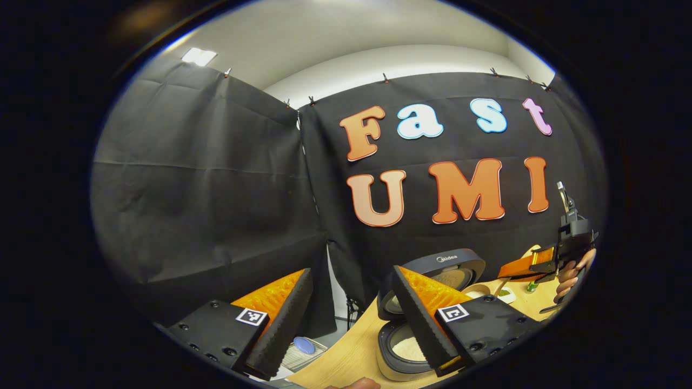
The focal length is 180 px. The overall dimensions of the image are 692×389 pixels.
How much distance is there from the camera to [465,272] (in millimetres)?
267

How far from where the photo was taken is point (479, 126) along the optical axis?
583 mm

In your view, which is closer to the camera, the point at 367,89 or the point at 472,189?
the point at 472,189

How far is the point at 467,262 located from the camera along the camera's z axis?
0.756ft

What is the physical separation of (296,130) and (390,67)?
88.3 cm

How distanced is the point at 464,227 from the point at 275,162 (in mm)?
1001

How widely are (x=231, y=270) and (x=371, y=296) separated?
982 mm

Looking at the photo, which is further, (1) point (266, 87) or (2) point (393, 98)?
(1) point (266, 87)

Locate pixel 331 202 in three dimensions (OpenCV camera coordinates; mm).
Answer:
(-92, 54, 1052)

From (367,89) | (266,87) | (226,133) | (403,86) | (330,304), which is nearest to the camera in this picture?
(226,133)

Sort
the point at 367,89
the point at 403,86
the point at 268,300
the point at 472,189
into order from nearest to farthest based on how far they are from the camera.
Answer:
the point at 268,300, the point at 472,189, the point at 403,86, the point at 367,89

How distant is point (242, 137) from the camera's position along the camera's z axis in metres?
0.638

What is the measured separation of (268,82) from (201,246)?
251.9 cm

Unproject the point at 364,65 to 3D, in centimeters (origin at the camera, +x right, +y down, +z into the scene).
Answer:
(14.6, -119.4, 101.6)

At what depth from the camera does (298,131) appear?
1.093m

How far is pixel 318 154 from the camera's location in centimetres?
105.5

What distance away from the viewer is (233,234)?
0.516 meters

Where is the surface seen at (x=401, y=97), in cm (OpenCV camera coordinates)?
(30.8, -61.1, 77.8)

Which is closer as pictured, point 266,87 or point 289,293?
point 289,293

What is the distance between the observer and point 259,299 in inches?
3.29

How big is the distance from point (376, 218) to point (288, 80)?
2.022 meters

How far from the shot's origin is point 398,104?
0.793 m

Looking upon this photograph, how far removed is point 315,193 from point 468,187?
0.862m
